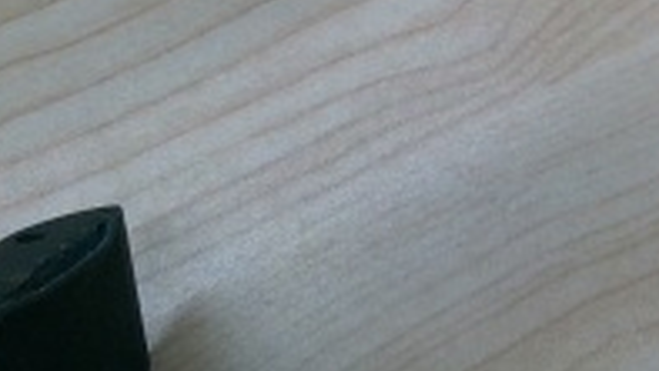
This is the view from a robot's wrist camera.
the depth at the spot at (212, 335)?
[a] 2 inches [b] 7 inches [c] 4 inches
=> [c] 4 inches
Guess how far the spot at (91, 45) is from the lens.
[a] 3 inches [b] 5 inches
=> [b] 5 inches
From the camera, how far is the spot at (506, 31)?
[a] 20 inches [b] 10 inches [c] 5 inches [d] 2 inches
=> [c] 5 inches
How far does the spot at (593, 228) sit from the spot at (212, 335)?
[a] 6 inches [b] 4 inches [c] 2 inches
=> [c] 2 inches
